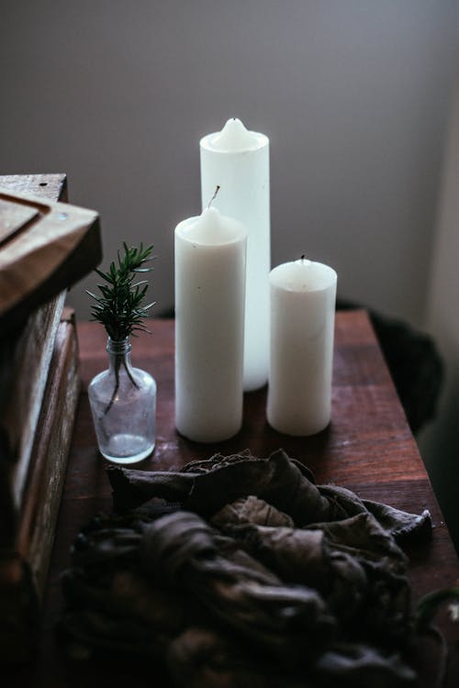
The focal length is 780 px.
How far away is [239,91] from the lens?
1231 millimetres

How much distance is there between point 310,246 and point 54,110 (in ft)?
1.56

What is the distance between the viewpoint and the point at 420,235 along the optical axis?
1.36 metres

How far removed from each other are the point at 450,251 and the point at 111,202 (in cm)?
55

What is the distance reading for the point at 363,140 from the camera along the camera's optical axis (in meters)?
1.27

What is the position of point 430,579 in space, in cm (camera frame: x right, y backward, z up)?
(17, -65, -20)

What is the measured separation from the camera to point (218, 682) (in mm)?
523

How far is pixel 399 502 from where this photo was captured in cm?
74

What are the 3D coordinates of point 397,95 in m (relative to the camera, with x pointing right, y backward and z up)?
(0.27, -1.24, 0.39)

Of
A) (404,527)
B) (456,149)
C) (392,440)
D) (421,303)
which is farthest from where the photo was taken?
(421,303)

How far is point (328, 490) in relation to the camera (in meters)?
0.71

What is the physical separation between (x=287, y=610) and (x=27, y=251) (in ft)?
1.01

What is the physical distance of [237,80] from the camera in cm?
122

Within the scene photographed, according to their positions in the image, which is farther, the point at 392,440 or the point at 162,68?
the point at 162,68

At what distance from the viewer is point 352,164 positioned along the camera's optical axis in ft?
4.23

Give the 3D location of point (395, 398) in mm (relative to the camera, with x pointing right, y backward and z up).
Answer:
(193, -915, -64)

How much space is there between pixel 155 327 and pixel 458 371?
0.44 metres

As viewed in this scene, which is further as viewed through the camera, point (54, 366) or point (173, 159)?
point (173, 159)

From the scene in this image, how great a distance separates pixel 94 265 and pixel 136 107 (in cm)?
71

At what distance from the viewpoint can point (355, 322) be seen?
1.08m

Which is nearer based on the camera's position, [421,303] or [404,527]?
[404,527]

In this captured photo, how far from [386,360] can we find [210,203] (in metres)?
0.57

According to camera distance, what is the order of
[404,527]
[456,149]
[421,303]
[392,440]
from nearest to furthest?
[404,527], [392,440], [456,149], [421,303]
